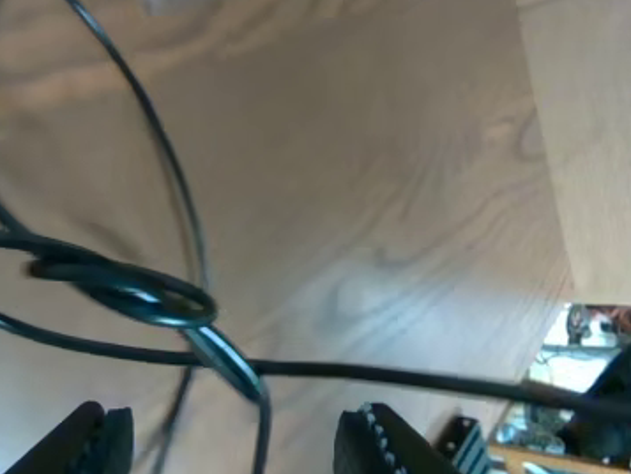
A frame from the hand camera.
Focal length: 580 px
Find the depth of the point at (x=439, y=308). 0.559m
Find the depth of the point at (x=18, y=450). 0.251m
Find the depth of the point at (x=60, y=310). 0.269m
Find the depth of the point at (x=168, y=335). 0.320m
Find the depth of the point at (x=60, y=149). 0.271m
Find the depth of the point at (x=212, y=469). 0.341m
